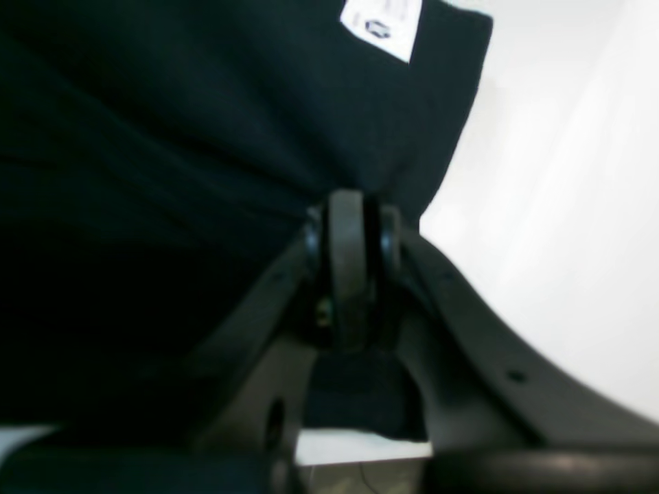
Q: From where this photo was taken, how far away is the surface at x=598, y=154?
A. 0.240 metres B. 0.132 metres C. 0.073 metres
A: A. 0.240 metres
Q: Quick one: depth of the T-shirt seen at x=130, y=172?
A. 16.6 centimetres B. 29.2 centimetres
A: A. 16.6 centimetres
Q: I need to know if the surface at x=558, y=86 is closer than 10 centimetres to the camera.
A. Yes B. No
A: B. No
